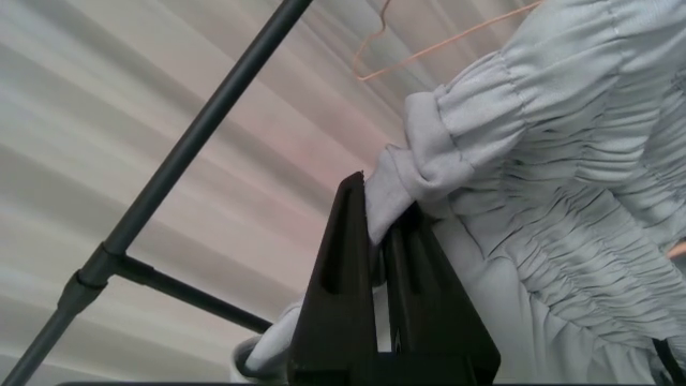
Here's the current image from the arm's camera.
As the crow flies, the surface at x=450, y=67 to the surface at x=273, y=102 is 0.667 m.
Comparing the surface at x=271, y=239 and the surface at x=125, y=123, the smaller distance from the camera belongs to the surface at x=125, y=123.
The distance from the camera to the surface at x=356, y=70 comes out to 1.149 m.
